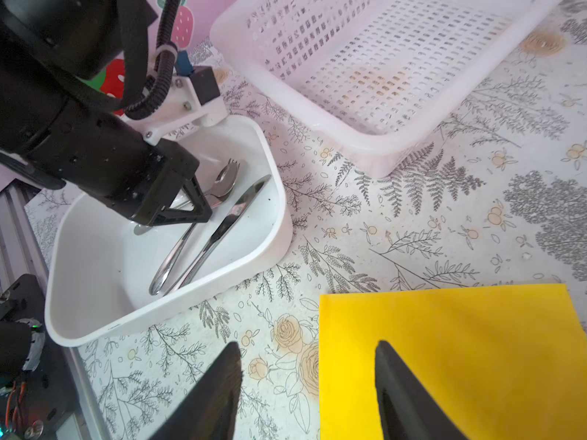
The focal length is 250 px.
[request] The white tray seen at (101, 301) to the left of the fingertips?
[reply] yes
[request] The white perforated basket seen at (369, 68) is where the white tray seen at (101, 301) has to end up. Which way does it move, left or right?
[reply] right
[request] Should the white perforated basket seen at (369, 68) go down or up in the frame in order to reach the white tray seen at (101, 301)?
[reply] down
